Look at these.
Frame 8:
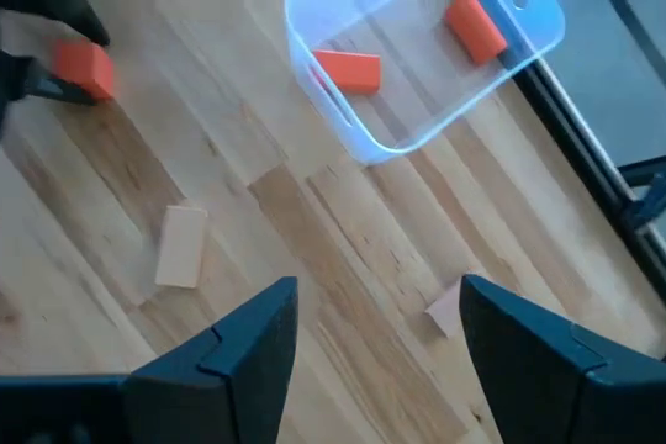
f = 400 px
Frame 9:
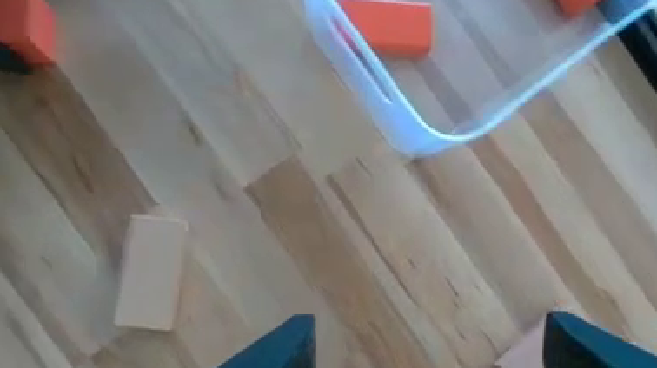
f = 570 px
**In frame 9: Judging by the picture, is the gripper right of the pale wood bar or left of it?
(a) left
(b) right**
b

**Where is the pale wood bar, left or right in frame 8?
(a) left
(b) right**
a

